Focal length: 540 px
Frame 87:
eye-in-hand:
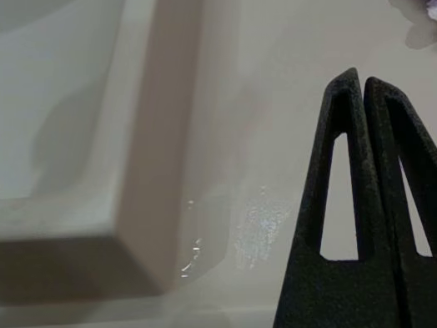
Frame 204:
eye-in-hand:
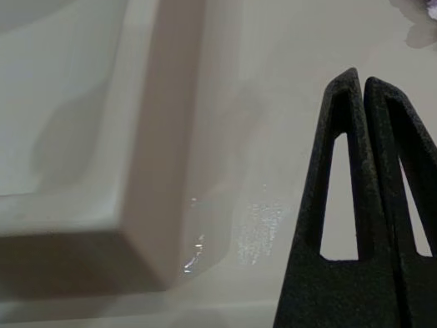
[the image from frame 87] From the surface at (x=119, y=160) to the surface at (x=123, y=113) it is 23 mm.
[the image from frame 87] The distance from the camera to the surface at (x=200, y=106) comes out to 271 mm.
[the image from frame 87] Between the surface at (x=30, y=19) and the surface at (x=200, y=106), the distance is 181 mm.
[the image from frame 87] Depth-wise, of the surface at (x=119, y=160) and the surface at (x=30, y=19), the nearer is the surface at (x=119, y=160).
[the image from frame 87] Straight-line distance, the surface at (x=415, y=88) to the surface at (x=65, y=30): 230 mm.
